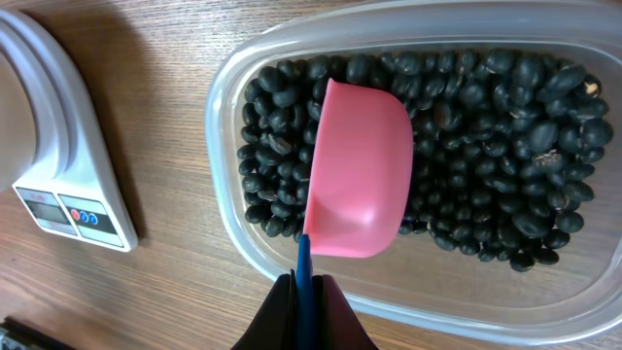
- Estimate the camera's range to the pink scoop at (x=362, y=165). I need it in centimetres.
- 11.4 centimetres.
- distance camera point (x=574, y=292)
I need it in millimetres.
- 174 millimetres.
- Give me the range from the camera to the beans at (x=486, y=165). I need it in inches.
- 5.4 inches.
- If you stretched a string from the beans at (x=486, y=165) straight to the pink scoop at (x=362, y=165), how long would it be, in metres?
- 0.062 metres.
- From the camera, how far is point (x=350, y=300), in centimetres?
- 14.4 centimetres.
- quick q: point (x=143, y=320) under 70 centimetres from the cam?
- Yes.
